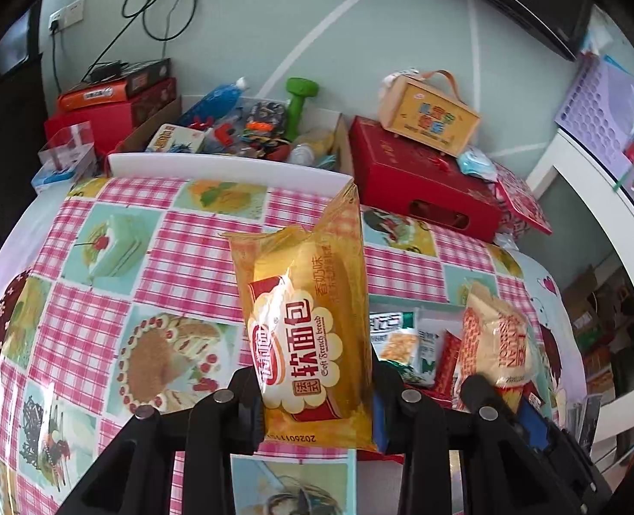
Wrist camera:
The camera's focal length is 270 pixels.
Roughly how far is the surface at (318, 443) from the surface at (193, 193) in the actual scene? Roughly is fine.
32 cm.
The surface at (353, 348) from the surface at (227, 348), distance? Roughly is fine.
18 cm.
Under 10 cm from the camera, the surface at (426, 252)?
No.
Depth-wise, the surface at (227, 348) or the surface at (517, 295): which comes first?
The surface at (227, 348).
